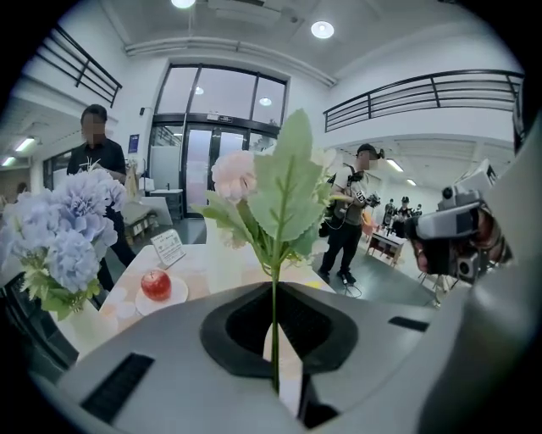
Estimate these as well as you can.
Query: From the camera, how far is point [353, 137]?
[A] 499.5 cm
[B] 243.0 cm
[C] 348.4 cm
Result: [B]
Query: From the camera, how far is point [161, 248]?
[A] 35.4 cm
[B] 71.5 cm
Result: [A]
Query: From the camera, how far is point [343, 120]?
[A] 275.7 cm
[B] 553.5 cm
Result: [A]
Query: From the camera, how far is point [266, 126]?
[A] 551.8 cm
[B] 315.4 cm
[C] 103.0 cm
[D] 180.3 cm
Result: [B]
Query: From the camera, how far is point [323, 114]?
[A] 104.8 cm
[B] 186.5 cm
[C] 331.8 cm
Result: [C]
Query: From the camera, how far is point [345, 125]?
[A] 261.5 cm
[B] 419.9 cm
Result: [A]
